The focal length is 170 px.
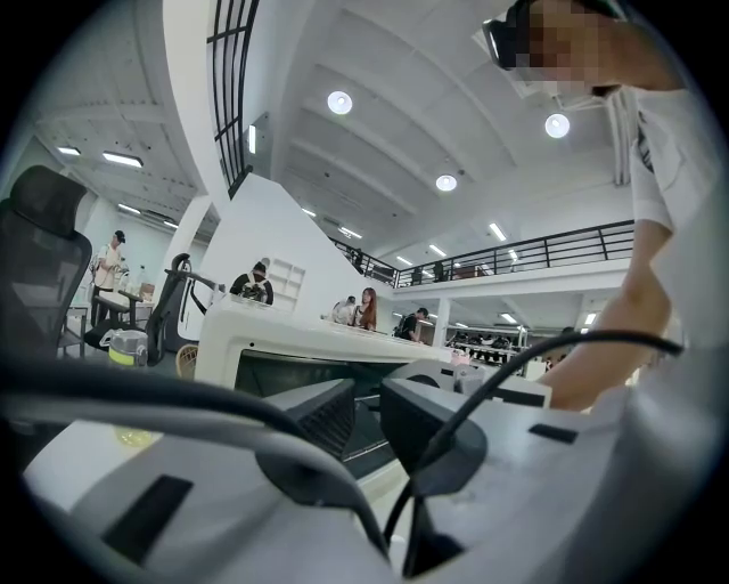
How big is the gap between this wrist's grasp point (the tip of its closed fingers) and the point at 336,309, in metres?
3.73

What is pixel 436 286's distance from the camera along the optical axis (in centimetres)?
480.1

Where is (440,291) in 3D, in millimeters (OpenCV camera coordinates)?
(2087, -54, 4689)

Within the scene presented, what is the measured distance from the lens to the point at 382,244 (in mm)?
6959

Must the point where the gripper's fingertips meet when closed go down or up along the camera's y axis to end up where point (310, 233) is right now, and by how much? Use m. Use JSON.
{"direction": "up", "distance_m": 1.431}

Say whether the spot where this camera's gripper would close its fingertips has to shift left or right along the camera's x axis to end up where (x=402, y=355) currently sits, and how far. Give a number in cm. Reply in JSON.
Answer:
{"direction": "right", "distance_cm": 4.1}

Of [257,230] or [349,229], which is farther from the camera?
[349,229]

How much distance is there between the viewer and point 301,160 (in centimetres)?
443.8

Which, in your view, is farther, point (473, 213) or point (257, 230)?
point (473, 213)

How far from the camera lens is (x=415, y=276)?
20.610ft

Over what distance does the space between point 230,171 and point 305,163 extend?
2.72m

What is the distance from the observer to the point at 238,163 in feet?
8.79

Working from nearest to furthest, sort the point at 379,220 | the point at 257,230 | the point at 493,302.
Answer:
the point at 257,230 < the point at 493,302 < the point at 379,220

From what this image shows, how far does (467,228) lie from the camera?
5.04 m

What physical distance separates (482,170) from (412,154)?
6.395 feet

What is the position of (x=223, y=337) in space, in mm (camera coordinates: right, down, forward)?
(-93, 28, 91)

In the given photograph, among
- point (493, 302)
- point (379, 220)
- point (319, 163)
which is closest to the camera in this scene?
point (493, 302)

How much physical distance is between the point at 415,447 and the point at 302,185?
22.907 ft

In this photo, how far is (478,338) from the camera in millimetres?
3681

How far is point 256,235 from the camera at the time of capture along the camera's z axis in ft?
10.15

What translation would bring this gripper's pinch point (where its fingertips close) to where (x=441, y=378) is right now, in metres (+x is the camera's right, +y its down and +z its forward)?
(0.077, 0.044, 0.066)

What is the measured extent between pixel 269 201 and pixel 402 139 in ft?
11.99

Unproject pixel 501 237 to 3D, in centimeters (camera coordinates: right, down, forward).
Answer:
(448.5, -185.4, 472.5)

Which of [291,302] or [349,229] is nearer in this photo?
[291,302]

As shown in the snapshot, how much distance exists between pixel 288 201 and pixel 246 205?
0.95 metres

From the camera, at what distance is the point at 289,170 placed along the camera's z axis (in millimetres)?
4814

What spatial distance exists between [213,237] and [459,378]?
4.21 meters
